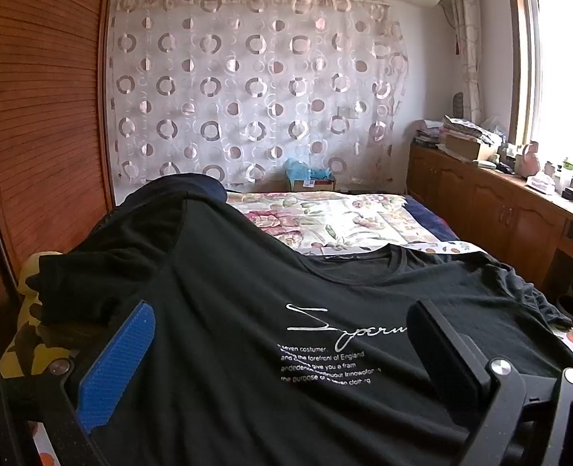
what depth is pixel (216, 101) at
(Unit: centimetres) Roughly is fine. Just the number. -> 188
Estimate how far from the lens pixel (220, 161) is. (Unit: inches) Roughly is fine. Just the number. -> 81
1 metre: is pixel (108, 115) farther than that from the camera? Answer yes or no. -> Yes.
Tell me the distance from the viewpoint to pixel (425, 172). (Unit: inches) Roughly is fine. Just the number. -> 82
